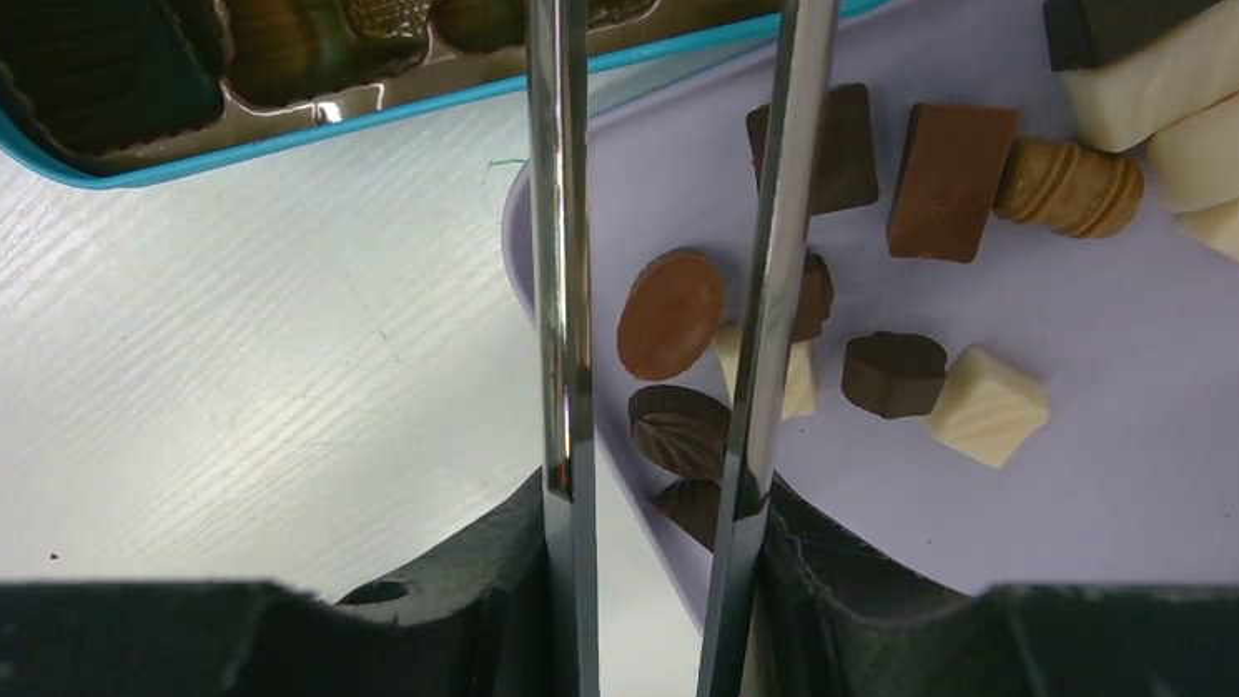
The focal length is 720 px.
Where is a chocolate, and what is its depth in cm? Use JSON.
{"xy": [962, 133], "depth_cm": 15.8}
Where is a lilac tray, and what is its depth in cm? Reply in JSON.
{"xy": [1206, 371], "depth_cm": 19.9}
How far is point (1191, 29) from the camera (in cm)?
14.2
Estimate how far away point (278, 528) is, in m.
0.269
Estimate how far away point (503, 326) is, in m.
0.214
